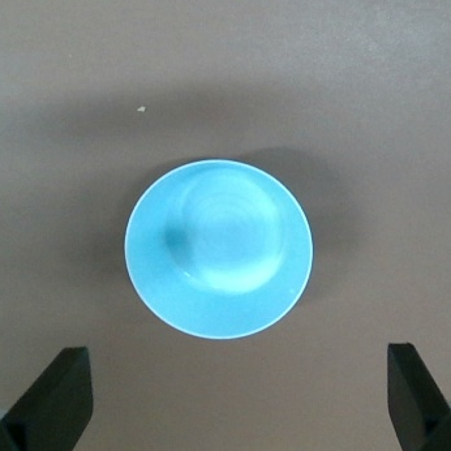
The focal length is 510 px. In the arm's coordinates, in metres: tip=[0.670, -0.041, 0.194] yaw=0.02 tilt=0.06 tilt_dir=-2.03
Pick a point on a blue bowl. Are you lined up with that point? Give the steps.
Blue bowl: pixel (218, 247)
Where the gripper would land: (262, 206)
Error right in the image: about -0.034 m
Error up in the image: about -0.030 m
Image right, in the arm's axes = (cos(yaw), sin(yaw)) = (cos(0.02), sin(0.02)) = (1.000, 0.020)
Image up, in the arm's axes = (-sin(yaw), cos(yaw)) = (-0.020, 1.000)
Move = error right * image right + error up * image up = -0.034 * (1.000, 0.020) + (-0.030) * (-0.020, 1.000) = (-0.033, -0.031) m
New position = tip + move = (0.670, -0.041) + (-0.033, -0.031) = (0.637, -0.072) m
Length of the move = sqrt((-0.033)^2 + (-0.031)^2) = 0.045 m
Lined up (within 0.02 m)? 0.045 >= 0.02, so no
